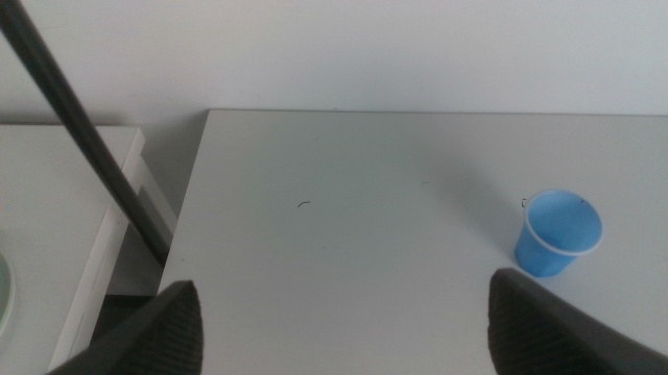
Left of the end effector or right of it, where's the cup? Answer: right
What's the along-axis gap between the gripper tips and the cup? Answer: 33.4 centimetres
